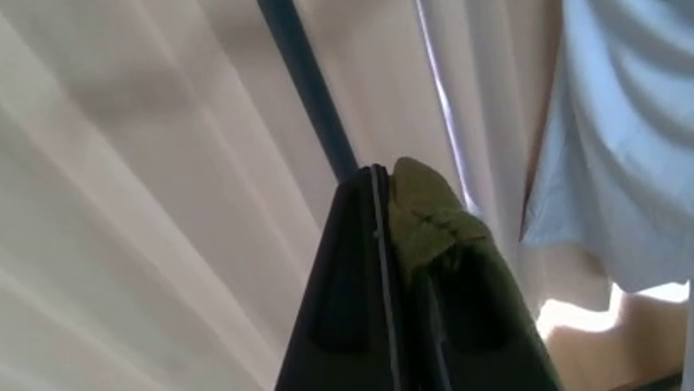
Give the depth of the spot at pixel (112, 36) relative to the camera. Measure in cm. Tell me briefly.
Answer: 49.3 cm or so.
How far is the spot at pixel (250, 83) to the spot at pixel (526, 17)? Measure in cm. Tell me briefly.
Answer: ~28.7 cm
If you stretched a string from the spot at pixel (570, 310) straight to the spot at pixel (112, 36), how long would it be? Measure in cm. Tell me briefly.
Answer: 89.4 cm
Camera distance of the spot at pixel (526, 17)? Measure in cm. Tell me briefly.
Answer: About 55.7 cm.
